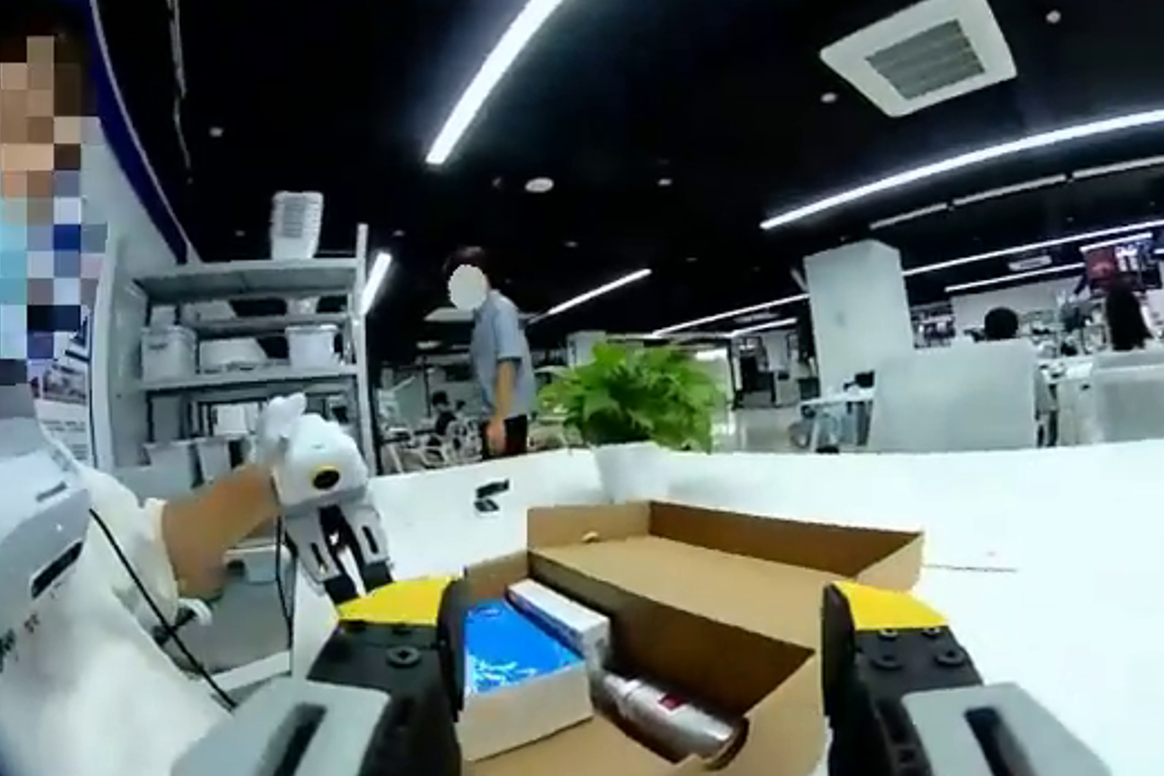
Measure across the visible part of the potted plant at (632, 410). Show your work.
True size ≈ 26.0 cm
Opposite edges: (589, 444), (696, 362)
Size in pixels = sqrt((696 - 589)^2 + (444 - 362)^2) = 135 px
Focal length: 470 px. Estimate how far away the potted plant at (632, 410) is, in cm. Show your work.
Distance = focal length * true size / size in pixels = 470 * 26.0 / 135 = 90.5 cm
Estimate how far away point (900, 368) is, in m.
1.107
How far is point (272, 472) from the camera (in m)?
0.268
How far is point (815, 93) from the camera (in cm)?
240.9
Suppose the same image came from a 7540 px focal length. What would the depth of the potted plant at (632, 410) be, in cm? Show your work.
Distance = focal length * true size / size in pixels = 7540 * 26.0 / 135 = 1452.1 cm
